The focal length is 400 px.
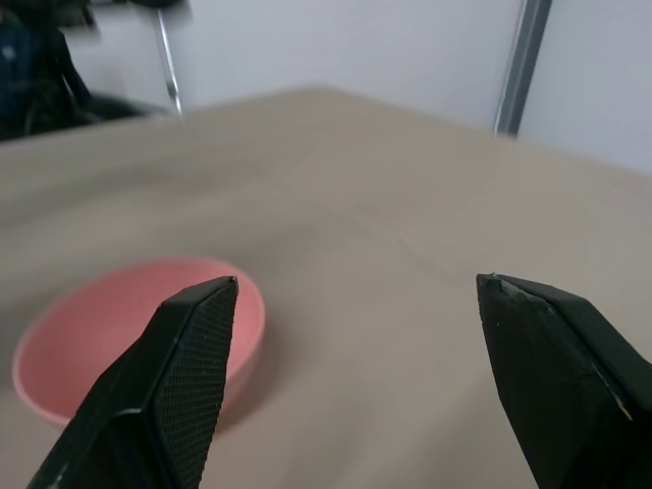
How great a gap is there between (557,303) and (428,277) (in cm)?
28.1

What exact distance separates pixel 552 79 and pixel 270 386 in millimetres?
863

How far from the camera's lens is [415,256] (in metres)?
0.373

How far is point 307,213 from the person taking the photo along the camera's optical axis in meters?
0.436

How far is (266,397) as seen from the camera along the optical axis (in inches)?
9.59

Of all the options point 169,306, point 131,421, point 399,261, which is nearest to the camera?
point 131,421

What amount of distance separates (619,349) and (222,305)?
7.5 cm

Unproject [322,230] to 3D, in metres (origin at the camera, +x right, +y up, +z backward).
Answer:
(0.002, 0.014, -0.409)

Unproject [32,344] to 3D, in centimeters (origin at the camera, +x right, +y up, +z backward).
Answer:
(-16.0, -5.6, -22.0)

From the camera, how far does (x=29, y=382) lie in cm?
20.2

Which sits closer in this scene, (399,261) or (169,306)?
(169,306)

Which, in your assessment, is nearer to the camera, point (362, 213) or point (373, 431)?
point (373, 431)

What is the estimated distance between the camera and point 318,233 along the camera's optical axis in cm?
40.4

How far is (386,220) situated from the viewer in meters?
0.425

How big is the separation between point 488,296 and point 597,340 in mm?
31

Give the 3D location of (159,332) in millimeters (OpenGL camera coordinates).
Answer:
(-28, -15, -69)

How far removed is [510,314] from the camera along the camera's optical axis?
3.24 inches

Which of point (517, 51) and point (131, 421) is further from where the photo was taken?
point (517, 51)

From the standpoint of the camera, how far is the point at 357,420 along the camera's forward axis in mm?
234

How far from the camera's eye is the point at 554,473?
6.8 cm

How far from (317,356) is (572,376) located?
0.221 meters

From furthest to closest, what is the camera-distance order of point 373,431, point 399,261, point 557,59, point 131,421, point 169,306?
point 557,59 → point 399,261 → point 373,431 → point 169,306 → point 131,421
